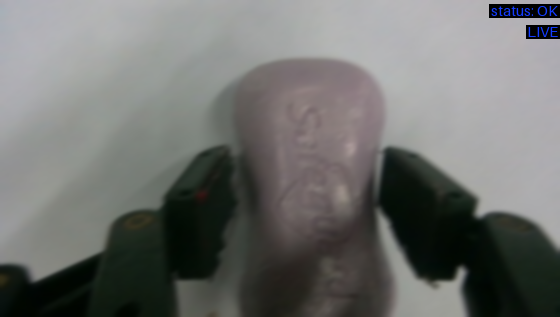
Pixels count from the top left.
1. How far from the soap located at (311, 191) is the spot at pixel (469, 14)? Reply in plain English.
A string stretched from the spot at pixel (469, 14) to the soap located at (311, 191) would measure 11.2 cm.
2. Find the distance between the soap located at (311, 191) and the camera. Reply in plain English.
In camera coordinates, the soap located at (311, 191) has a depth of 8.2 cm.
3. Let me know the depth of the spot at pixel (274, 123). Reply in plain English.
The spot at pixel (274, 123) appears at a camera distance of 8.3 cm.
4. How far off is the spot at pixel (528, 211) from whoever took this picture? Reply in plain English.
In camera coordinates, the spot at pixel (528, 211) has a depth of 11.9 cm.
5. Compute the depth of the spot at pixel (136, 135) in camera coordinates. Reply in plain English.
Relative to the camera, the spot at pixel (136, 135) sits at a depth of 11.2 cm.
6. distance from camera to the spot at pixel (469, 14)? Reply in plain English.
Looking through the camera, the spot at pixel (469, 14) is about 12.4 cm away.
